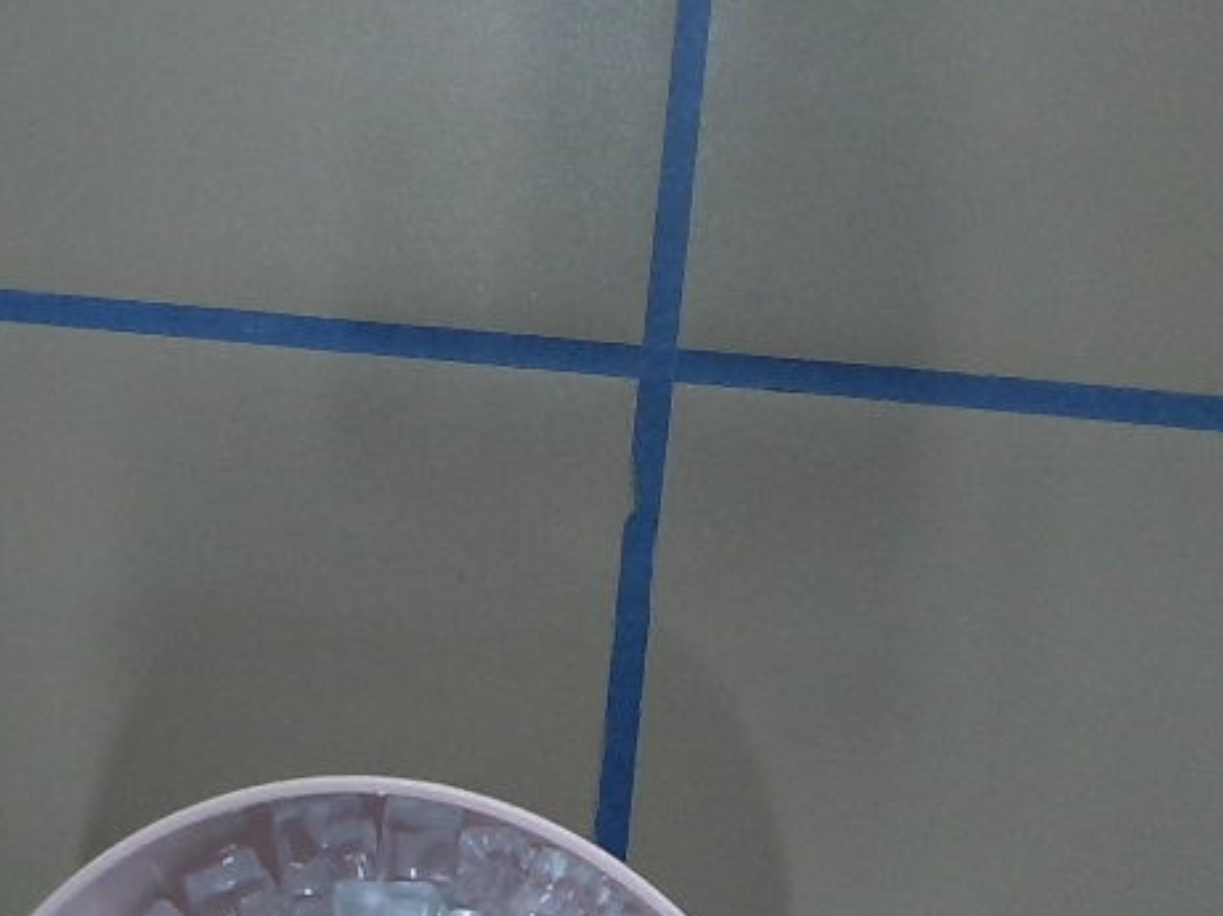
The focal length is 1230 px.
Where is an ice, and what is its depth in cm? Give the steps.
Pixel: (420, 832)
Edges: (384, 836), (458, 843)
Size in pixels = √((458 − 384)² + (843 − 836)²) = 74 px
True size ≈ 1.8 cm
Depth = focal length × true size ÷ size in pixels = 1230 × 1.8 ÷ 74 = 29.9 cm
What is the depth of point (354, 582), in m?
0.367
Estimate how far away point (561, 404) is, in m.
0.365
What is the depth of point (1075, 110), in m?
0.358
